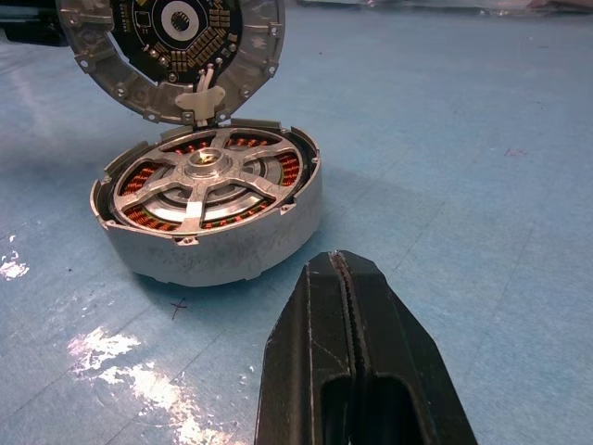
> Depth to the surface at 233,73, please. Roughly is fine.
18 centimetres.
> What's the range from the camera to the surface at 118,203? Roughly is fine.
15 centimetres.
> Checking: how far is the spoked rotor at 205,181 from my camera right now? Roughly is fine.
15 centimetres.
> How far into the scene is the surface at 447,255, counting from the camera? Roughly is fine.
15 centimetres.
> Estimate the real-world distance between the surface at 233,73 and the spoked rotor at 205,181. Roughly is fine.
7 centimetres.
